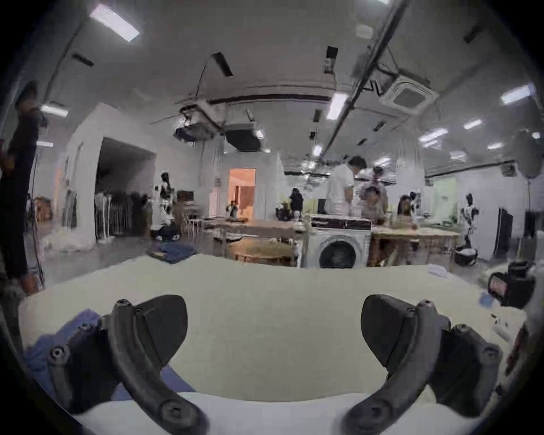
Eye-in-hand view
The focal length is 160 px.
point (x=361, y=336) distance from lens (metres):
0.3
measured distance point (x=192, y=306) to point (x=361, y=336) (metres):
0.5
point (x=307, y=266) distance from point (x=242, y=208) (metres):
5.4
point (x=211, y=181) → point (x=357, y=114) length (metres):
6.6
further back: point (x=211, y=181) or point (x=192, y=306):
point (x=211, y=181)
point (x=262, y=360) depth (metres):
0.3
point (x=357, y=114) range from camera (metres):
5.3
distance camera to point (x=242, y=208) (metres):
6.5
